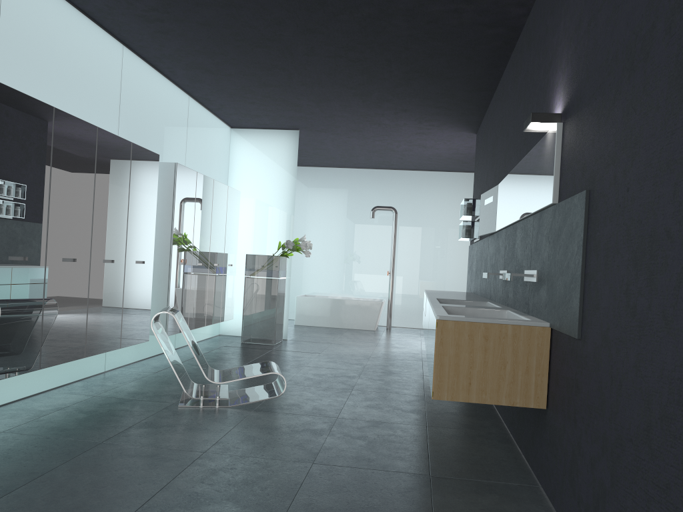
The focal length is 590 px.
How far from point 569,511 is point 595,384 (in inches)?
32.3

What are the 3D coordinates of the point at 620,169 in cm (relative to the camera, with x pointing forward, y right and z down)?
(269, 127, -46)

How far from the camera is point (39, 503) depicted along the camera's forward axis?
3198mm

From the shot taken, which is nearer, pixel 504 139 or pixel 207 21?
pixel 207 21

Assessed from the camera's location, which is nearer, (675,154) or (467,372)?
(675,154)

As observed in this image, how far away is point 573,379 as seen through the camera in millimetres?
3271

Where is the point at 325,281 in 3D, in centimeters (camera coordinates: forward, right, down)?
(1440, -38, 30)

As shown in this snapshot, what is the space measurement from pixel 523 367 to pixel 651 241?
5.65ft

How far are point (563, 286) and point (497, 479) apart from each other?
142 cm

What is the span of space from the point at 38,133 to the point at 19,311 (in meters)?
1.44

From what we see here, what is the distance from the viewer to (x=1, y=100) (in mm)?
4334

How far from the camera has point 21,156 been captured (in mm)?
4586

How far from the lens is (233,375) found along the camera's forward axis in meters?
5.71

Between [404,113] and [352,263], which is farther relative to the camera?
[352,263]

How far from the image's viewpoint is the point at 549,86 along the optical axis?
14.3ft

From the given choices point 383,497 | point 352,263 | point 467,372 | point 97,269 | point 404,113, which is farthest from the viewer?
point 352,263

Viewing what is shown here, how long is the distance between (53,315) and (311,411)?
2.44m

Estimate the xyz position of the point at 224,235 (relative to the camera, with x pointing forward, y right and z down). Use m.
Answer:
(9.50, -1.88, -0.54)

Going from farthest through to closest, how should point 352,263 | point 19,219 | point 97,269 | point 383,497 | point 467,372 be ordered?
point 352,263
point 97,269
point 19,219
point 467,372
point 383,497

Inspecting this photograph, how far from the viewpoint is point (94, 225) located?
224 inches

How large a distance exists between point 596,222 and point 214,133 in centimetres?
798

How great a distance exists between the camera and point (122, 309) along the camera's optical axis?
6.32m

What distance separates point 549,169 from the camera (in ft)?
13.2
